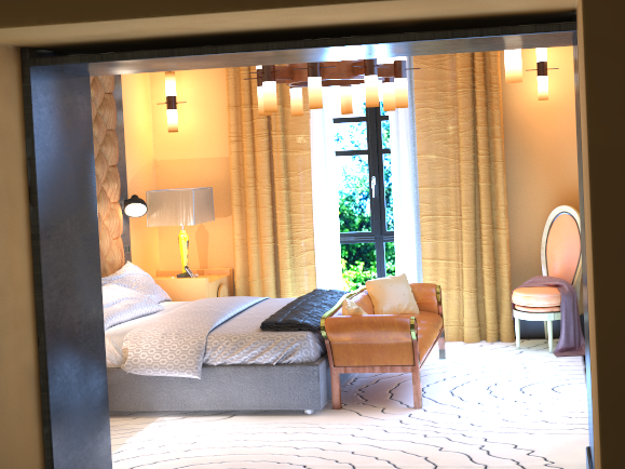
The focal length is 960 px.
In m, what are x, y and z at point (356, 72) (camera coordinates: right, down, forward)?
(0.29, -1.05, 6.21)

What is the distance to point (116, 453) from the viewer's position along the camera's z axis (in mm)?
5669

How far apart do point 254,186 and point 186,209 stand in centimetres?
68

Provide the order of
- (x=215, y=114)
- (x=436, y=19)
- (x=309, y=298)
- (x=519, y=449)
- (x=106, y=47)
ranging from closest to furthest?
1. (x=436, y=19)
2. (x=106, y=47)
3. (x=519, y=449)
4. (x=309, y=298)
5. (x=215, y=114)

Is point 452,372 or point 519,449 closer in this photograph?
point 519,449

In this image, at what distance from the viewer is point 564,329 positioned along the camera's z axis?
745cm

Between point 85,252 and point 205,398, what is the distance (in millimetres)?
1738

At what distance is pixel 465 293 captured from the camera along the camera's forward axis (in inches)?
318

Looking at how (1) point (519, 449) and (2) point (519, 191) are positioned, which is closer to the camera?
(1) point (519, 449)

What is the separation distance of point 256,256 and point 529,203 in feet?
7.97

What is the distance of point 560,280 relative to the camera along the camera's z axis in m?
7.62

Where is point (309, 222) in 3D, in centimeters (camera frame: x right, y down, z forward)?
(-2, -11, 844)

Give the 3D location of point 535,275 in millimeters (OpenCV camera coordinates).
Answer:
(1925, 352, 8143)

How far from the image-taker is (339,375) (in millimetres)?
6279

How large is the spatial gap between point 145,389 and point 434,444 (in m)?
2.04

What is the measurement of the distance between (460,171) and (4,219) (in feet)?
15.1

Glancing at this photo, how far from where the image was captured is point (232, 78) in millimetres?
8439

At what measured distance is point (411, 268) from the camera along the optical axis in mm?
8231

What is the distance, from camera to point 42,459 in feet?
15.0

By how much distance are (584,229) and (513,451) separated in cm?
169

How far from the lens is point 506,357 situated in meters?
7.47

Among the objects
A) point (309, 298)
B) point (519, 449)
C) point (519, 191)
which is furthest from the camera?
point (519, 191)
